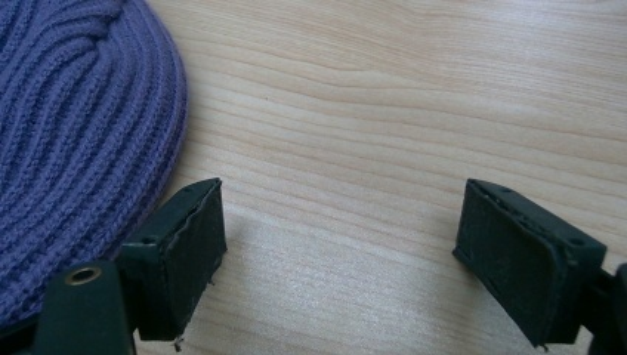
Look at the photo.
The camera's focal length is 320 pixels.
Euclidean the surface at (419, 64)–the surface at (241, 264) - 11.6 centimeters
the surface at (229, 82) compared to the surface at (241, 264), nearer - the surface at (241, 264)
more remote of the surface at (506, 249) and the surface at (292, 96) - the surface at (292, 96)
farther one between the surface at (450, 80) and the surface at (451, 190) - the surface at (450, 80)
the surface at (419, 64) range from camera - 14.7 centimeters
